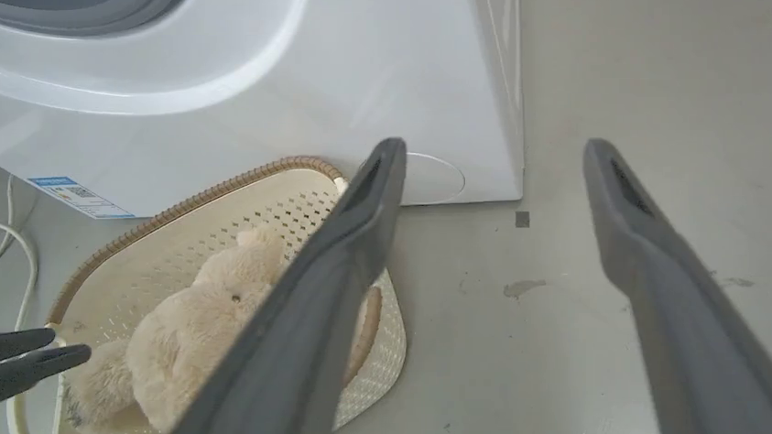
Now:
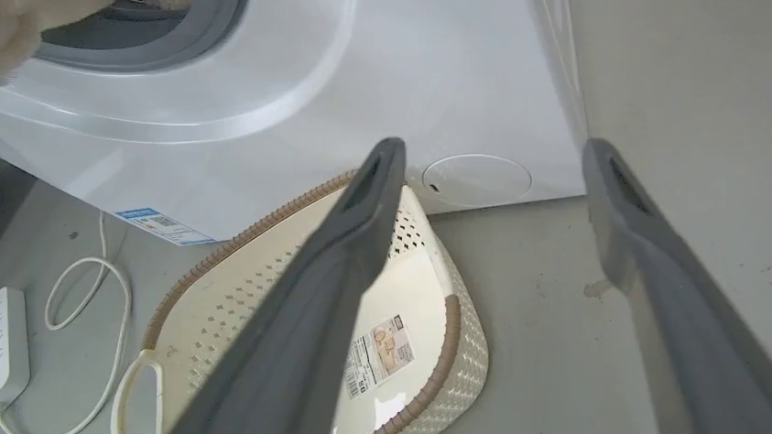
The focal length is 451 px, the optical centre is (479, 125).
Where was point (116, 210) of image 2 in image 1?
[29, 175]
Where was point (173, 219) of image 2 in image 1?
[91, 190]
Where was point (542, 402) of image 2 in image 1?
[454, 394]
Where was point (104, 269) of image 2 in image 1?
[9, 237]
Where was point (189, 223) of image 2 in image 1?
[107, 196]
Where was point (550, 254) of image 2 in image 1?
[477, 254]
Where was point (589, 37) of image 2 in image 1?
[535, 50]
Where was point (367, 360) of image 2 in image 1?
hidden
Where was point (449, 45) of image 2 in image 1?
[395, 46]
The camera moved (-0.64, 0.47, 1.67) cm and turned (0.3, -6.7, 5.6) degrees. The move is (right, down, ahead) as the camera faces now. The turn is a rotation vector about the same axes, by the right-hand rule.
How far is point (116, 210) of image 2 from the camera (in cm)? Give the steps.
In image 1: (29, 175)
Lens distortion: too large to triangulate
Depth by eye: about 56.2 cm
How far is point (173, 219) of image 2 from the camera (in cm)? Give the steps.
In image 1: (91, 190)
Lens distortion: too large to triangulate
Depth by eye: about 57.4 cm
